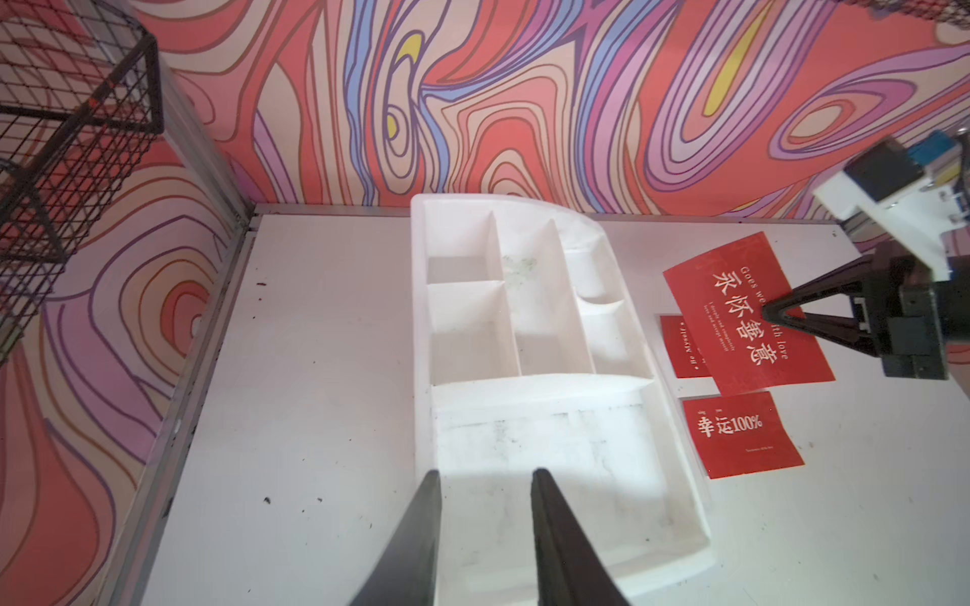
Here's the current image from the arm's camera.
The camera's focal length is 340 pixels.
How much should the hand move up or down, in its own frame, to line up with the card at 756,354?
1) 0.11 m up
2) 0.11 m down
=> 2
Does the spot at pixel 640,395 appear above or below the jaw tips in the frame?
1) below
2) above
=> 2
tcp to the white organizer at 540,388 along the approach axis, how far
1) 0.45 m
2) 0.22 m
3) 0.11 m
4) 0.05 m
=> 3
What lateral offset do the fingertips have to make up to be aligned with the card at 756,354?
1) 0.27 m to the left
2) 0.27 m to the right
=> 2
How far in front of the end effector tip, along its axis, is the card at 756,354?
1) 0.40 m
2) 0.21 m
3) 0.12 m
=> 2
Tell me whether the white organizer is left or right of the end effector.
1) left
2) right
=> 2
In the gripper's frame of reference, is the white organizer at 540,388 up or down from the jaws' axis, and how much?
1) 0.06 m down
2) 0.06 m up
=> 1
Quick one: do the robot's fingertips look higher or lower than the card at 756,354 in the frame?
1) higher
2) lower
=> 2
